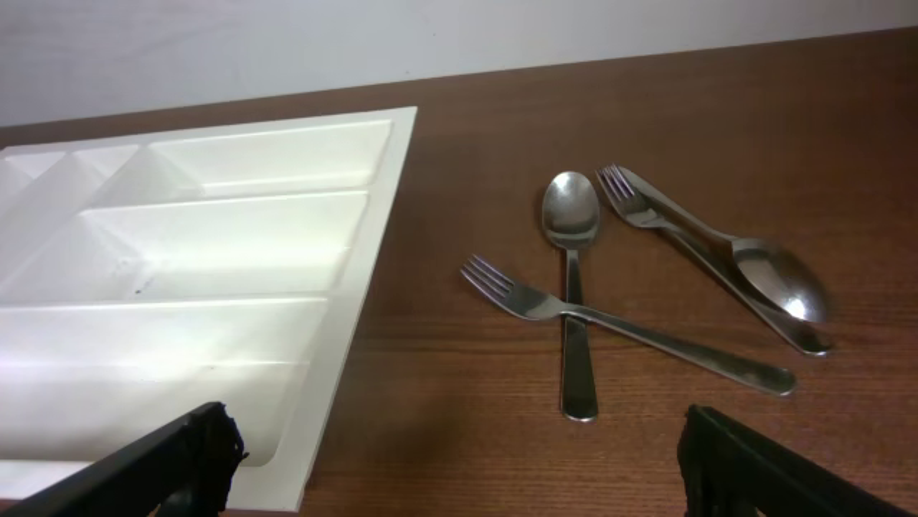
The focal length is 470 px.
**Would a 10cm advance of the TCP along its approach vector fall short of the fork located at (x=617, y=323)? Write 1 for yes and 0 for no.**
1

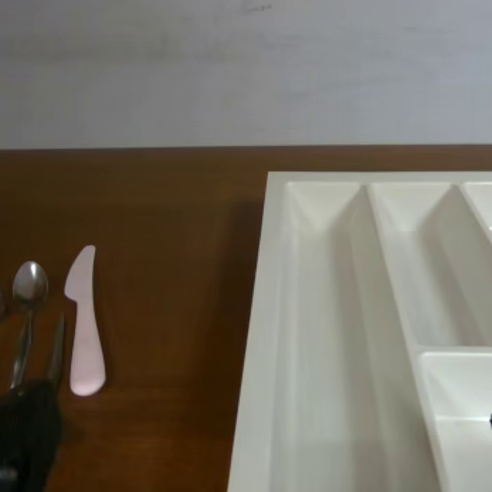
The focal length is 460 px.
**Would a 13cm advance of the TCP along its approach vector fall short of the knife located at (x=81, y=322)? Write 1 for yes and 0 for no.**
1

